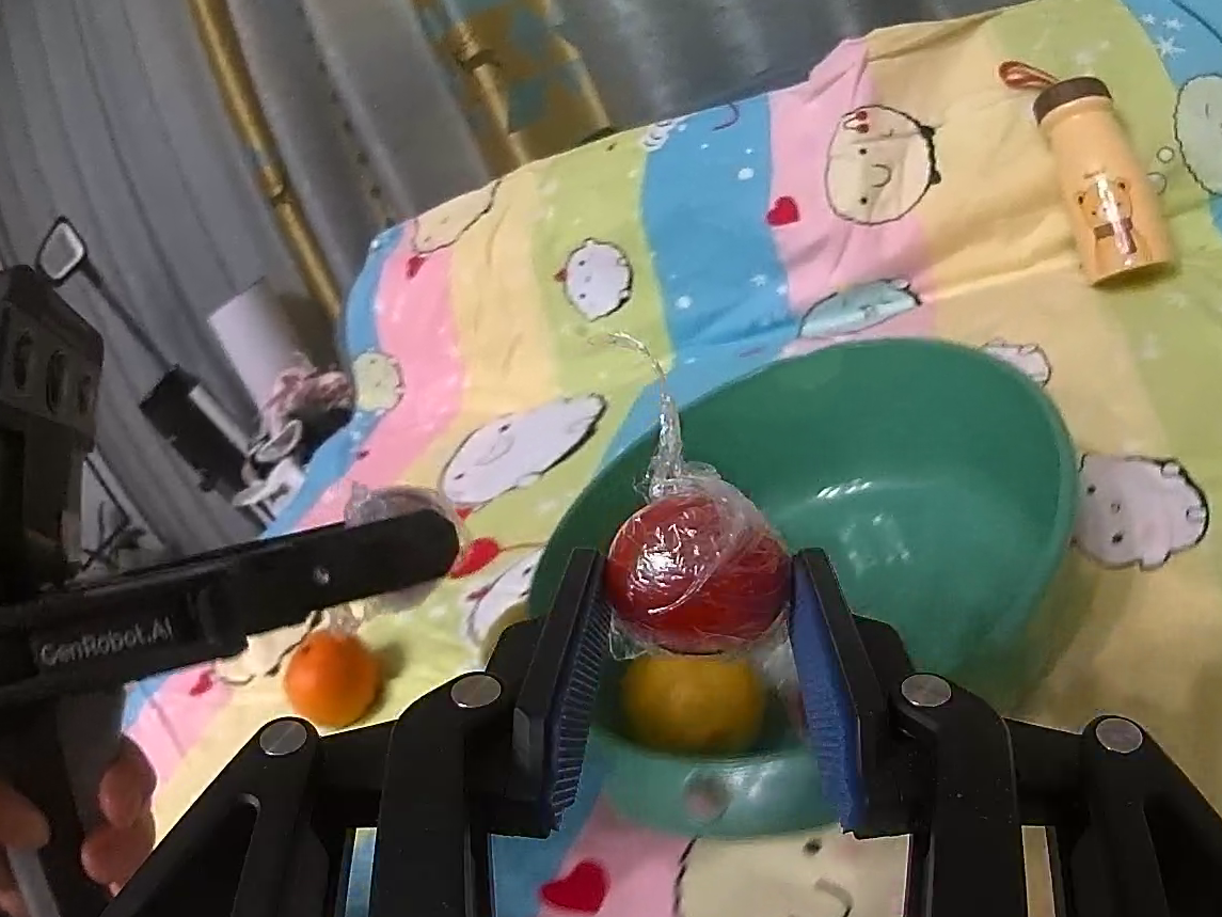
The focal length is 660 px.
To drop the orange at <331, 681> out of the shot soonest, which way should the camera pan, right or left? Right
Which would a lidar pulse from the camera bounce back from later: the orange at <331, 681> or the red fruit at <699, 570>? The orange
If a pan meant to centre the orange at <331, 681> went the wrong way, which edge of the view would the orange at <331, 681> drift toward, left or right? Left
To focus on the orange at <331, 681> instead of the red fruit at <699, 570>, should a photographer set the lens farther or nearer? Farther
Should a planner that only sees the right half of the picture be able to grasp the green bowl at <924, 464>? Yes
